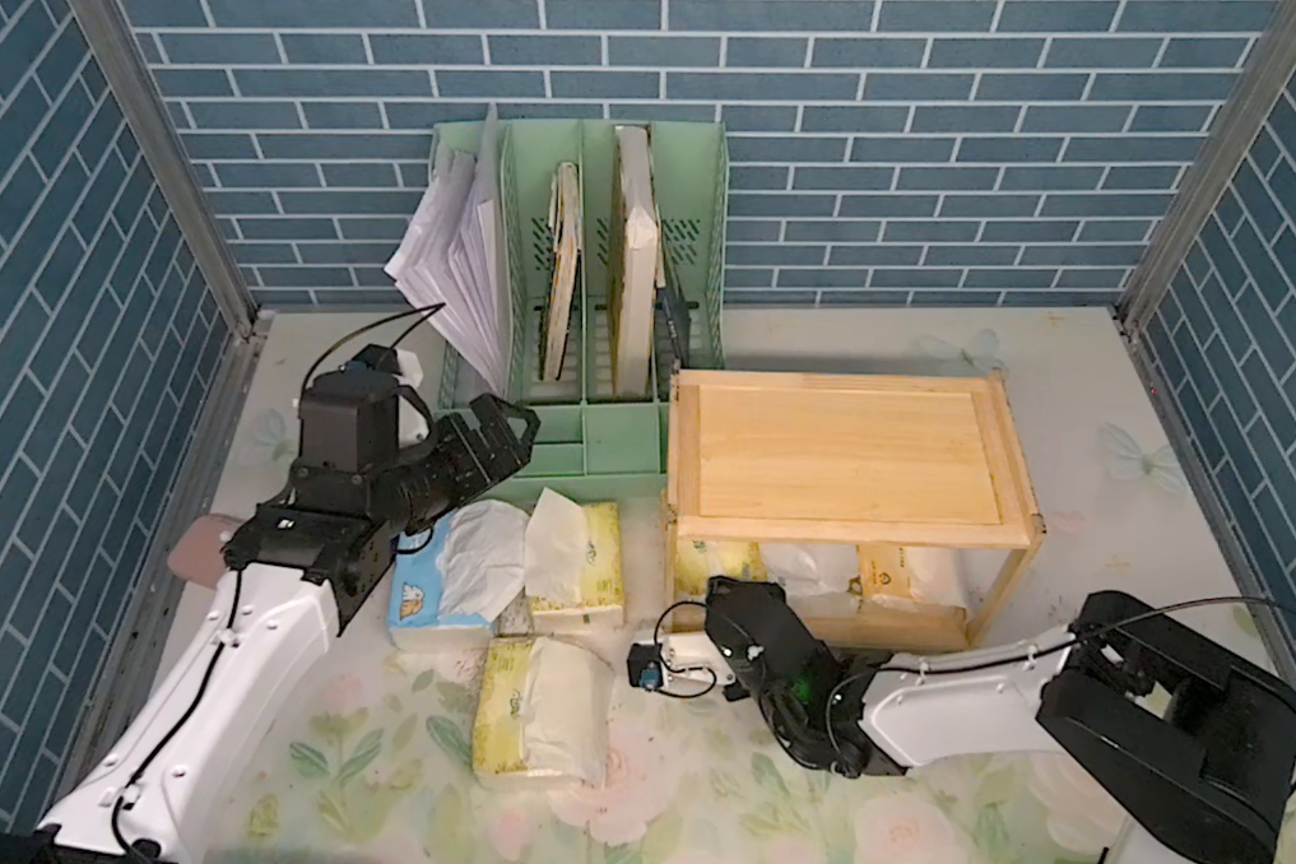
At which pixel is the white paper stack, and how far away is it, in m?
(450, 256), 0.923 m
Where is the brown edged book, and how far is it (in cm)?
(567, 256), 101.1 cm
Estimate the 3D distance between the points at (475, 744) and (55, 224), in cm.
62.8
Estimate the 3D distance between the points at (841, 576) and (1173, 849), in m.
0.428
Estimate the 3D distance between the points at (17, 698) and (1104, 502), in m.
1.108
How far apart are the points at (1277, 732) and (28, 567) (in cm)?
96.0
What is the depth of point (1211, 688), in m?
0.497
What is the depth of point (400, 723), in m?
0.887
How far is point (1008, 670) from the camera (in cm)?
55.9
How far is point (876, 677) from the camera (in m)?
0.680
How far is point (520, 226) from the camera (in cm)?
114.9
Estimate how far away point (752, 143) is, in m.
1.071
